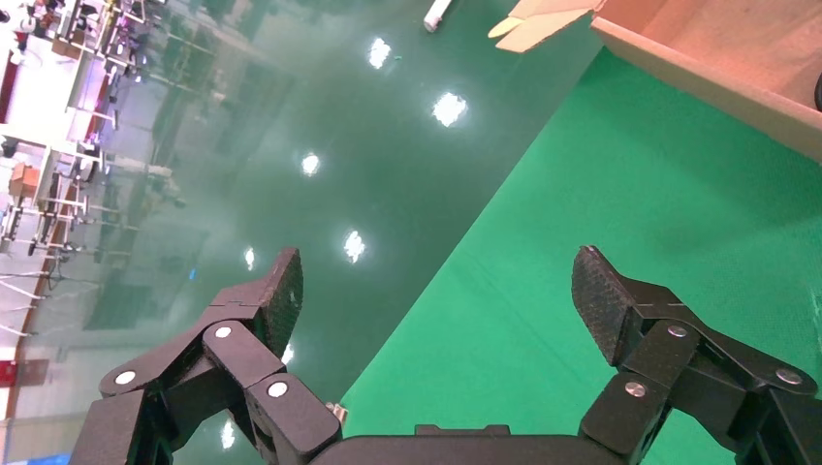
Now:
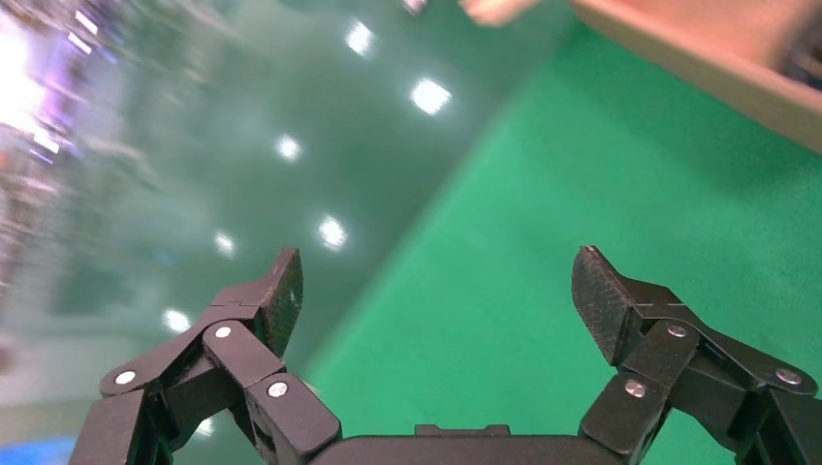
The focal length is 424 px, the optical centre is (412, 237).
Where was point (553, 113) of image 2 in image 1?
[578, 135]
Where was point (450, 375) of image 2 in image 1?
[478, 394]
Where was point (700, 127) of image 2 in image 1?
[727, 150]
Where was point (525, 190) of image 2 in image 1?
[551, 211]
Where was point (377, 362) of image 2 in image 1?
[404, 380]
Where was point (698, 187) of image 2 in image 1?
[727, 210]
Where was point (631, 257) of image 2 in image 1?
[660, 279]
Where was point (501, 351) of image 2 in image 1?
[529, 371]
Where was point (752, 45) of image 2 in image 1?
[779, 67]
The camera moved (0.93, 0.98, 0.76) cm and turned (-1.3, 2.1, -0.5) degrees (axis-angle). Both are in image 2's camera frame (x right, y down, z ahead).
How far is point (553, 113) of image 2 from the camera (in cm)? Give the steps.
Match in image 1: (578, 135)
Lens distortion: small
Without the rotation = (578, 135) rotated by (1.3, -2.1, 0.5) degrees = (562, 128)
Disparity in y = 128 - 113 = 15 px
Pixels from centre = 128 - 237 = -109 px
Depth = (focal length * move down - pixels from centre * move ahead) / disparity = (424 * 0.98 - (-109) * 0.76) / 15 = (415.52 - (-82.84)) / 15 = 498.36 / 15 = 33.2 cm
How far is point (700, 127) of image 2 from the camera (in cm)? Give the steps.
Match in image 1: (727, 150)
Lens distortion: small
Without the rotation = (727, 150) rotated by (1.3, -2.1, 0.5) degrees = (706, 145)
Disparity in y = 145 - 127 = 18 px
Pixels from centre = 145 - 237 = -92 px
Depth = (focal length * move down - pixels from centre * move ahead) / disparity = (424 * 0.98 - (-92) * 0.76) / 18 = (415.52 - (-69.92)) / 18 = 485.44 / 18 = 27.0 cm
